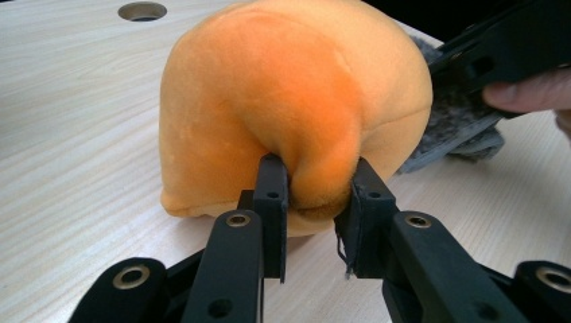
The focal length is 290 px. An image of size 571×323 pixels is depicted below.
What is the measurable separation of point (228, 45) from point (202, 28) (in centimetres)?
1.2

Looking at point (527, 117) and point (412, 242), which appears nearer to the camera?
point (412, 242)

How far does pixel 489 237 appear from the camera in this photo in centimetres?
18.0

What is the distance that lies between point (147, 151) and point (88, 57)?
131 millimetres

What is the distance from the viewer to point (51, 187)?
167 mm

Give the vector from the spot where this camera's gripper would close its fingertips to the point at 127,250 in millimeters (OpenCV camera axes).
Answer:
(-91, 39, 36)

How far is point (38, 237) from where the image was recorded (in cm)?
14.9

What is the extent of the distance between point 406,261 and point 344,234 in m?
0.027

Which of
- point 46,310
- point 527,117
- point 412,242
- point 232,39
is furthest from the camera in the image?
point 527,117

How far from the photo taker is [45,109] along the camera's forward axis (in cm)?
20.6

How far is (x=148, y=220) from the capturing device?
0.529 ft

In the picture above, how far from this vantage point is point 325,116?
79 millimetres

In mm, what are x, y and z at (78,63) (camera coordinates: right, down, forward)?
(-174, -83, 244)

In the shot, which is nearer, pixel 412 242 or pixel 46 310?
pixel 412 242

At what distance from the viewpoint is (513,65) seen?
127 millimetres

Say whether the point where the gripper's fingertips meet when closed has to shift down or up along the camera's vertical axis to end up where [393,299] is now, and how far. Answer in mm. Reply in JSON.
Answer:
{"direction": "down", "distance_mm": 26}

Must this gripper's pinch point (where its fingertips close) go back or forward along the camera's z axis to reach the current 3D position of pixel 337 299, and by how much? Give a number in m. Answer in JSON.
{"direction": "forward", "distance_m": 0.032}

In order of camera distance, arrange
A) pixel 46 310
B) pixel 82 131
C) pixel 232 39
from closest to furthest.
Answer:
pixel 232 39
pixel 46 310
pixel 82 131

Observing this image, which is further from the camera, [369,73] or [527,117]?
[527,117]

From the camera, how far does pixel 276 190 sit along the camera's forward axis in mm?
77

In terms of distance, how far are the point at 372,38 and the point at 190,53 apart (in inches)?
2.19

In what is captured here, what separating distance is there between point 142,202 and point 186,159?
0.082 metres

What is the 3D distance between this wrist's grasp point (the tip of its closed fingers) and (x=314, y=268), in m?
0.065

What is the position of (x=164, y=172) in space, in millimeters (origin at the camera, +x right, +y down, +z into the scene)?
(-52, 5, 127)

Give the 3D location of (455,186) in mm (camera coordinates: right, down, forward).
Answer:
(119, 17, 204)

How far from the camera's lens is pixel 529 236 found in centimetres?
18.3

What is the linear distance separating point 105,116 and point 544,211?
31.3cm
